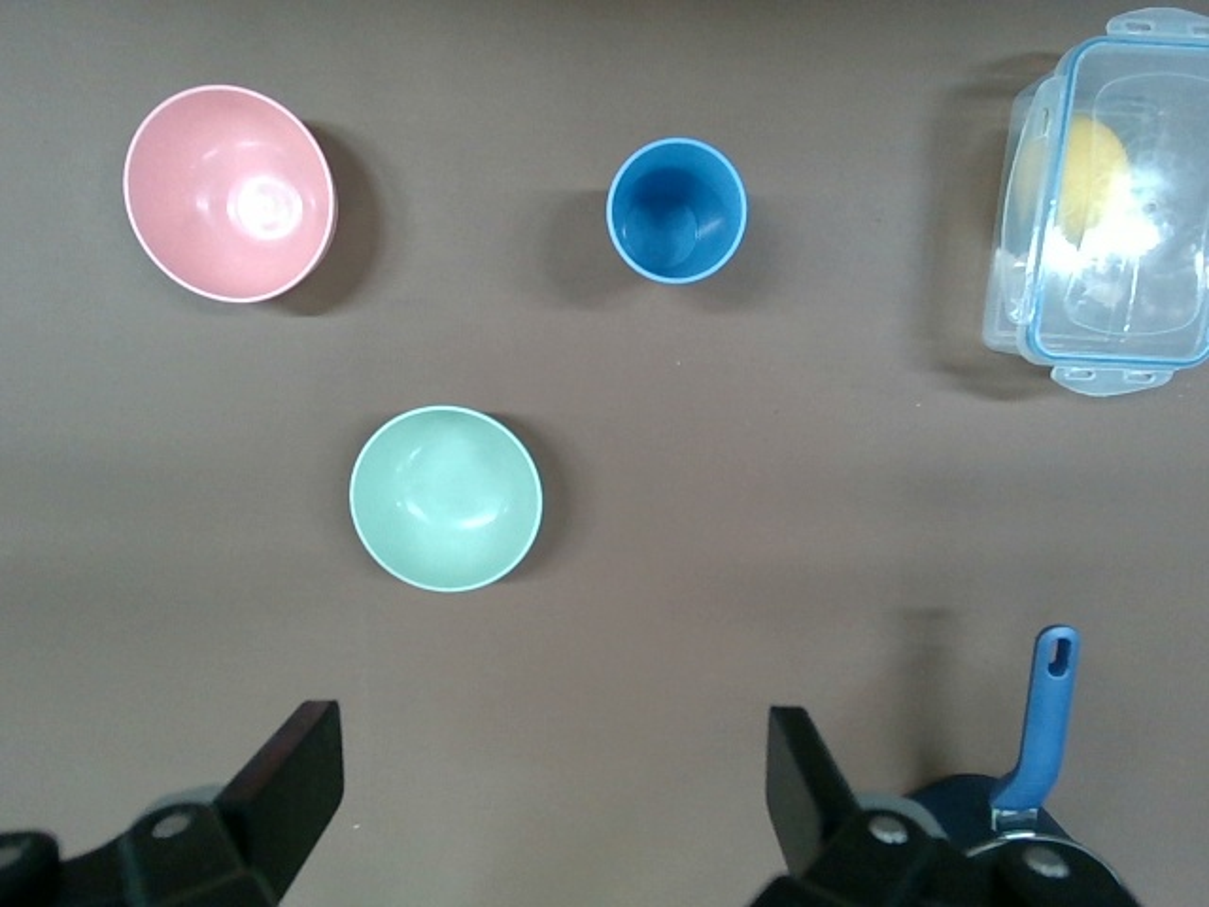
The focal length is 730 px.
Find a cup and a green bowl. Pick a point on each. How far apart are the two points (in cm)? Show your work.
Cup: at (677, 199), depth: about 51.7 cm
Green bowl: at (446, 486), depth: about 56.4 cm
Difference across the image: about 26.9 cm
Depth difference = 56.4 - 51.7 = 4.7 cm
Distance = sqrt(difference across the image^2 + depth difference^2) = sqrt(26.9^2 + 4.7^2) = 27.3 cm
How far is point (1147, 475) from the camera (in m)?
0.573
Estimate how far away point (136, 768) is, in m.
0.605
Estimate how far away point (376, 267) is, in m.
0.534
